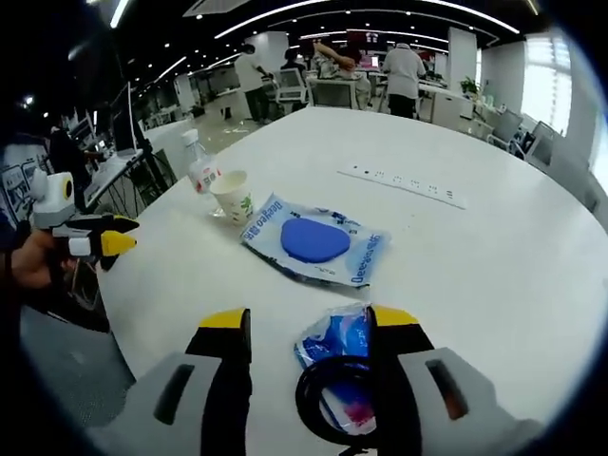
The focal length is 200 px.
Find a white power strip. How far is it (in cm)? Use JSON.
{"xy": [397, 180], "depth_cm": 39.6}
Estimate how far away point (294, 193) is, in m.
0.399
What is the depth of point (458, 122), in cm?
190.0
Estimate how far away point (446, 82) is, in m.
3.089
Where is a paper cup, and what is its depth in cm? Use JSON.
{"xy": [231, 190], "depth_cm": 29.1}
